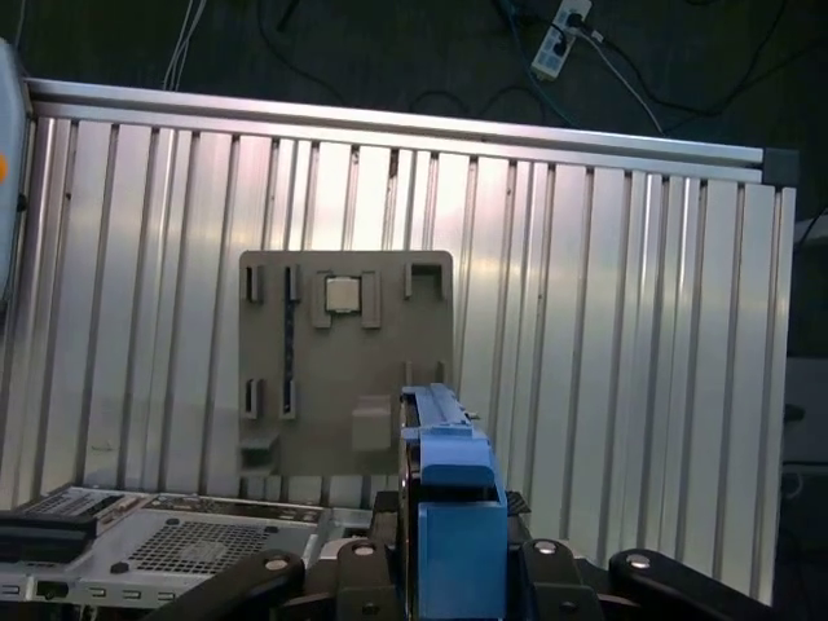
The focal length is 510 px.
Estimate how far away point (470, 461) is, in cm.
12.7
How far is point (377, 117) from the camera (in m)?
0.52
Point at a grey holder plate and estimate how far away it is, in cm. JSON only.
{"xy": [343, 362], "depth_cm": 49.9}
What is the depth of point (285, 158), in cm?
51.3
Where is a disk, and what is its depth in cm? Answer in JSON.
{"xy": [446, 453], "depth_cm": 12.9}
